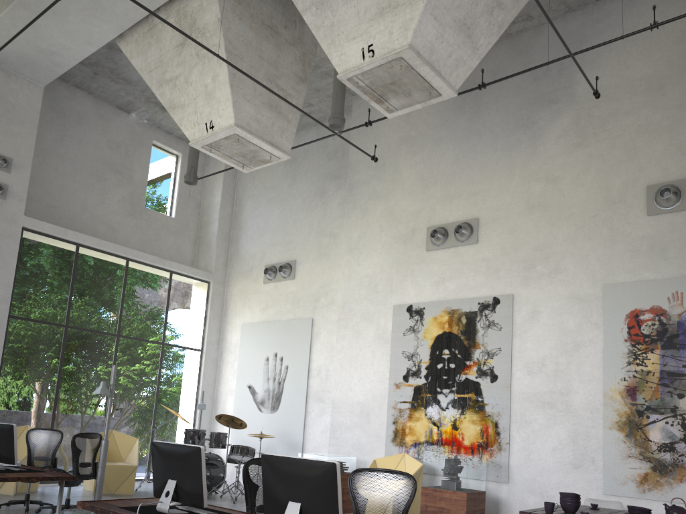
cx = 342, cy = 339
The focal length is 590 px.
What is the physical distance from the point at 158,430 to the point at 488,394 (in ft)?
92.8

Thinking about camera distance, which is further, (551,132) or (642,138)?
(551,132)

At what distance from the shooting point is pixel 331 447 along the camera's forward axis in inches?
452

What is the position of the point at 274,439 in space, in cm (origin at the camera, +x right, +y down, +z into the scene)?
(-153, 224, 1308)

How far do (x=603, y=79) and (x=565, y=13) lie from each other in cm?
151

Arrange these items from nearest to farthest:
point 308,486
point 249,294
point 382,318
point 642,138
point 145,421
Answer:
1. point 308,486
2. point 642,138
3. point 382,318
4. point 249,294
5. point 145,421

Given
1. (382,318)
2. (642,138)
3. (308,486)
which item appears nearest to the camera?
(308,486)

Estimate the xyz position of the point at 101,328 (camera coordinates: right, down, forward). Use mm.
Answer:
(-12611, -513, 30728)

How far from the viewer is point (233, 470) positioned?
45.3 feet

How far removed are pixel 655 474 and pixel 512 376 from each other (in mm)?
2446

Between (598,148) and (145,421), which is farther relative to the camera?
(145,421)

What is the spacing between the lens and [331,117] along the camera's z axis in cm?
807

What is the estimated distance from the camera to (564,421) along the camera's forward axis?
28.8ft

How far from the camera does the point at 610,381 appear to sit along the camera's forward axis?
8422mm

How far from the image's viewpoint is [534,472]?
8914 mm

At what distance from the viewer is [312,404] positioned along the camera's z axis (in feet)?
41.3

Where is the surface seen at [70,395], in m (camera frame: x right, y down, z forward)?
(-12.50, 2.62, 27.01)

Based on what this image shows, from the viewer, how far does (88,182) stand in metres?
13.2

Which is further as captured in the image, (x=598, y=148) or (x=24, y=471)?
(x=598, y=148)

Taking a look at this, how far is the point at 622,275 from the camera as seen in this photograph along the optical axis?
8.57 m

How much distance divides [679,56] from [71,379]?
26355mm

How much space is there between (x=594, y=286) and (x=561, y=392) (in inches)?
65.2

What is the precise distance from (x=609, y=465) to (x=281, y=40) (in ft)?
27.1
